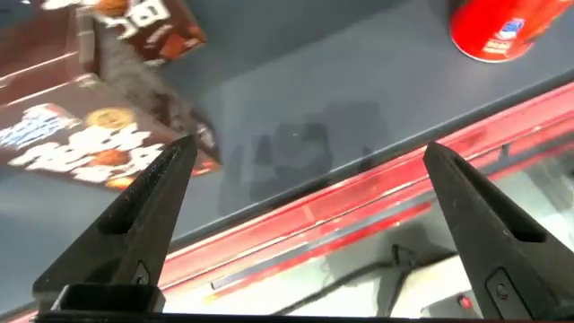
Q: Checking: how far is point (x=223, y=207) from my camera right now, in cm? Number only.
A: 25.3
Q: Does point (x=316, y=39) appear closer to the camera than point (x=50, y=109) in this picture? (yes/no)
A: no
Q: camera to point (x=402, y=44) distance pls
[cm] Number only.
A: 26.8
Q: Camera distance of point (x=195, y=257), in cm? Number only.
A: 25.1
